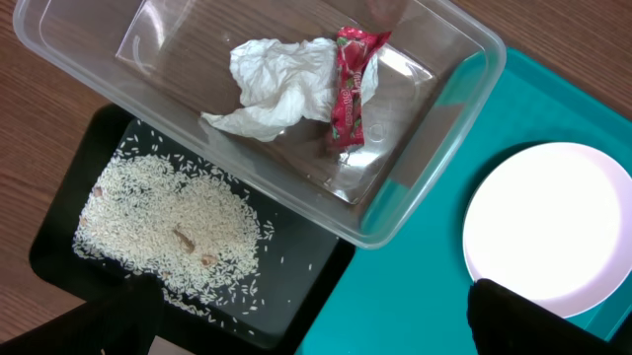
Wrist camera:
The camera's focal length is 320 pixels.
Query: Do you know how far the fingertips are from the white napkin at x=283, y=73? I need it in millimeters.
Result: About 226 mm straight-line.
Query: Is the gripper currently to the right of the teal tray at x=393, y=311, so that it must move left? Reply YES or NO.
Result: NO
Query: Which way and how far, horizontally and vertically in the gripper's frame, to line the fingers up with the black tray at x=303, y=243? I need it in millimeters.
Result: To line the gripper up with the black tray at x=303, y=243 in its own frame, it should move 15 mm to the left and 140 mm down.
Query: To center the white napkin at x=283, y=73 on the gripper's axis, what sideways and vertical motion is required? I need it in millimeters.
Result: Shift 29 mm to the left and 32 mm up.
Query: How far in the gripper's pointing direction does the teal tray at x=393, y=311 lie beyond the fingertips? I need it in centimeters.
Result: About 18.2 cm.
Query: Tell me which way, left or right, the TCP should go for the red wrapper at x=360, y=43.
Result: Pretty sure it's right.
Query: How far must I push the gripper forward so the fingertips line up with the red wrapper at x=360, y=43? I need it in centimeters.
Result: Still 25.3 cm.
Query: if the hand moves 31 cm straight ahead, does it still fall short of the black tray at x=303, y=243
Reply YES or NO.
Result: NO
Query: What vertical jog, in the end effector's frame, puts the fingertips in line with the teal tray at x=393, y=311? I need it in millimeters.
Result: For the arm to point straight at the teal tray at x=393, y=311, its up/down shift in gripper coordinates is 215 mm down.
